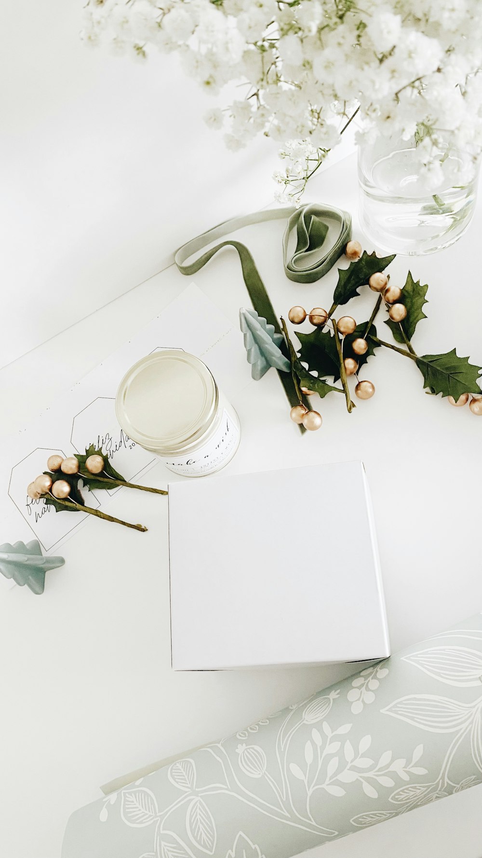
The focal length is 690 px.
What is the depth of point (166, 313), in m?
0.454
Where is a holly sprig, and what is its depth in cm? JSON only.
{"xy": [74, 480], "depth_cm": 42.4}
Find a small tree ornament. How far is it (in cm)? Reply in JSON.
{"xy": [261, 344], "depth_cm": 40.4}
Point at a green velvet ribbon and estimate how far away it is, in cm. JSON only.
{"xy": [299, 256], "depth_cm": 44.4}
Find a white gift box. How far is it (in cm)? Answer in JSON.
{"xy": [274, 570], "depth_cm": 34.4}
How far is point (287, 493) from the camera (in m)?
0.352
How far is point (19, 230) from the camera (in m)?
0.381
